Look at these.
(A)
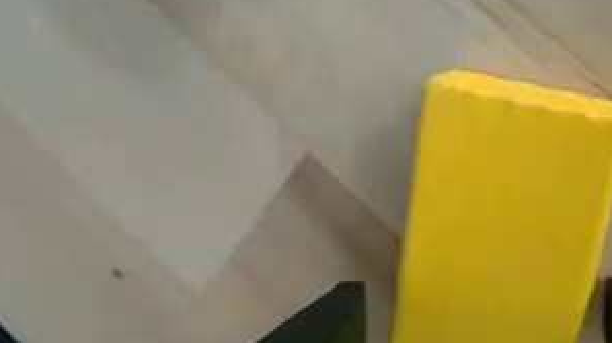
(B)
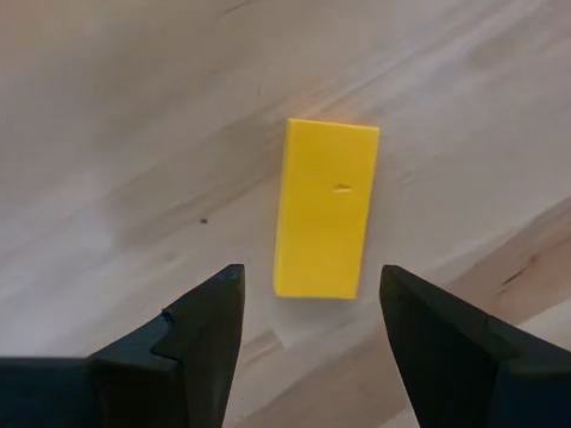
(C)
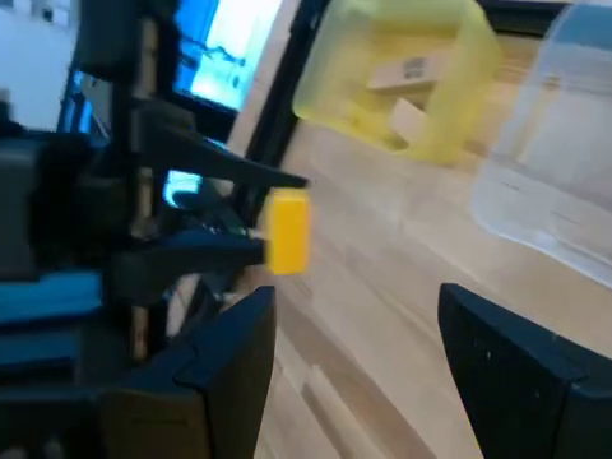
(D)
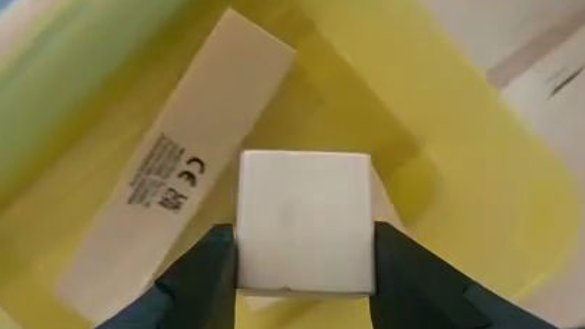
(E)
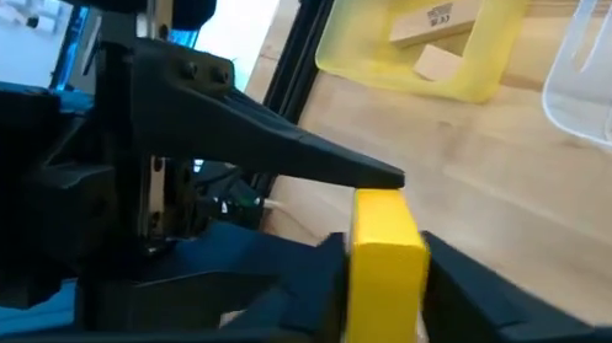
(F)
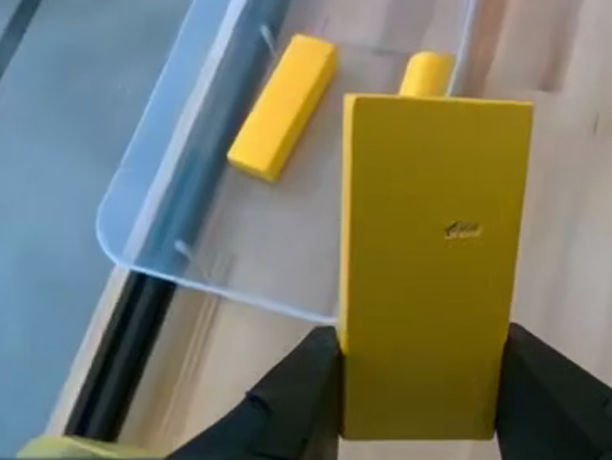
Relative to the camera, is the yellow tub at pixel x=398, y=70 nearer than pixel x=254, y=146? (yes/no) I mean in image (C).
Yes.
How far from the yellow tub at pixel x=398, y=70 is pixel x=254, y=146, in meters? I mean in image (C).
Somewhere around 0.269 m.
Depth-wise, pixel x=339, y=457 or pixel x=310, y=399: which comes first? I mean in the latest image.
It's pixel x=310, y=399.
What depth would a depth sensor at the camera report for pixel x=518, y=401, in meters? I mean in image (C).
That's 0.068 m.
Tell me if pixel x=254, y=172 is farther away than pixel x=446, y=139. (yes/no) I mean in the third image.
No.
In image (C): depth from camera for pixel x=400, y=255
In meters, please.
Somewhere near 0.386 m.
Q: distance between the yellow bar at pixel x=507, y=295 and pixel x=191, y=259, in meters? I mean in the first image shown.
Somewhere around 0.061 m.
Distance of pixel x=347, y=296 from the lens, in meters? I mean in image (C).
0.433 m or so.
